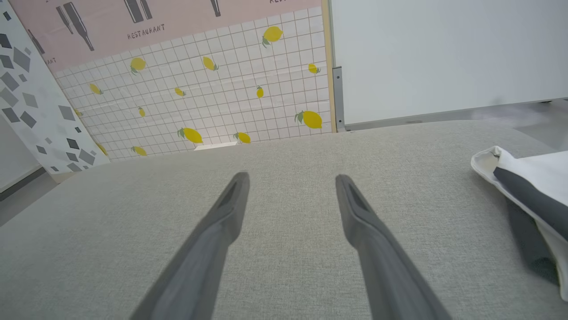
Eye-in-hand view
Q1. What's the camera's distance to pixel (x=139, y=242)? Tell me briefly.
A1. Somewhere near 29.2 cm.

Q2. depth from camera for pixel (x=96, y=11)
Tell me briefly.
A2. Its depth is about 81.3 cm.

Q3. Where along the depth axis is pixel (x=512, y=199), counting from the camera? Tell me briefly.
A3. The camera is 22.2 cm from pixel (x=512, y=199).

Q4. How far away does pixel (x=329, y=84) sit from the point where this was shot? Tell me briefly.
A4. Depth: 88.3 cm.

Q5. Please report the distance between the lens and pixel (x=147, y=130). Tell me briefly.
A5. Roughly 109.1 cm.

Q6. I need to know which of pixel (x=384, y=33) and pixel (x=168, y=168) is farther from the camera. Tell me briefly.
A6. Looks like pixel (x=384, y=33).

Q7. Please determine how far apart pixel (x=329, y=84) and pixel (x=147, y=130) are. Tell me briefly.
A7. I get 91.3 cm.

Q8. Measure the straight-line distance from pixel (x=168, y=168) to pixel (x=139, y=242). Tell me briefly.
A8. I get 20.4 cm.

